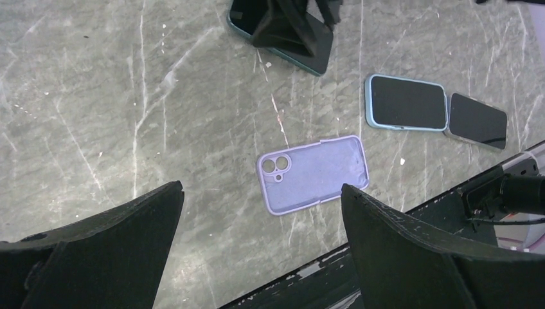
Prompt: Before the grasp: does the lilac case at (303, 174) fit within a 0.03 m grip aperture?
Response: no

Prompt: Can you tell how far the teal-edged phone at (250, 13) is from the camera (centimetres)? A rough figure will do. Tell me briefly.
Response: The teal-edged phone at (250, 13) is at a depth of 32 cm.

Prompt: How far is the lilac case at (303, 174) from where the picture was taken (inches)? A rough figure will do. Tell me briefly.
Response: The lilac case at (303, 174) lies at roughly 14 in from the camera.

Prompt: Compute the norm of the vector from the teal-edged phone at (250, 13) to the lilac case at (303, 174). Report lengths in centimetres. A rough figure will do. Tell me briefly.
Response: From the teal-edged phone at (250, 13) to the lilac case at (303, 174) it is 20 cm.

